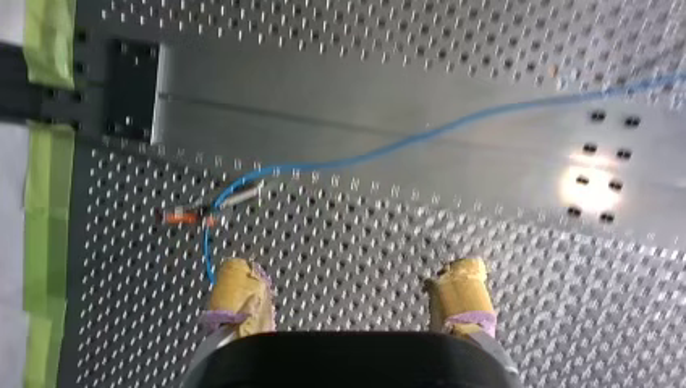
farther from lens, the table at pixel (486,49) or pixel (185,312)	pixel (185,312)
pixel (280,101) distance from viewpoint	47 centimeters
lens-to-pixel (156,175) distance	50 centimeters
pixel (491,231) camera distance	47 centimeters
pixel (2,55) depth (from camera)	50 centimeters
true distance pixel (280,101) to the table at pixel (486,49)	20 centimeters
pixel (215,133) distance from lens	48 centimeters
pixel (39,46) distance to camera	49 centimeters
